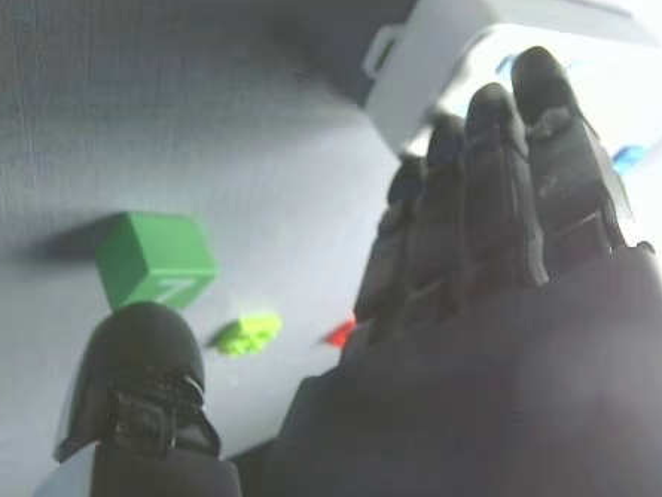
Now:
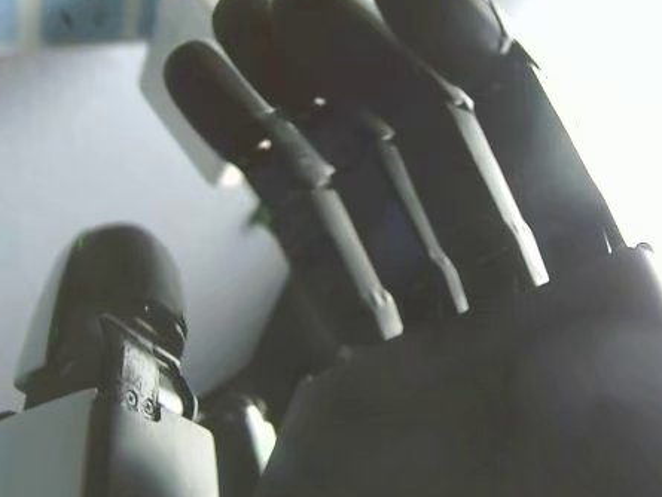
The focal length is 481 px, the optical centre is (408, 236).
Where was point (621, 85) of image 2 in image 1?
out of view
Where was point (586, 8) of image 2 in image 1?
out of view
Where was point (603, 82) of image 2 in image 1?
out of view
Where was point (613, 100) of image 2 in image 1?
out of view
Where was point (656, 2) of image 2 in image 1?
out of view
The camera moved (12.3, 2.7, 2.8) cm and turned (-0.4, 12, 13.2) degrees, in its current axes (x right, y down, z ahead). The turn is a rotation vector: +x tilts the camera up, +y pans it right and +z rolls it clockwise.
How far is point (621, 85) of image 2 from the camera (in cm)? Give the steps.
Same point in image 1: out of view, so can't triangulate
Depth: about 45.7 cm
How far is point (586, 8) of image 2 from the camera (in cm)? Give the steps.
Same point in image 1: out of view, so can't triangulate
Depth: about 43.5 cm
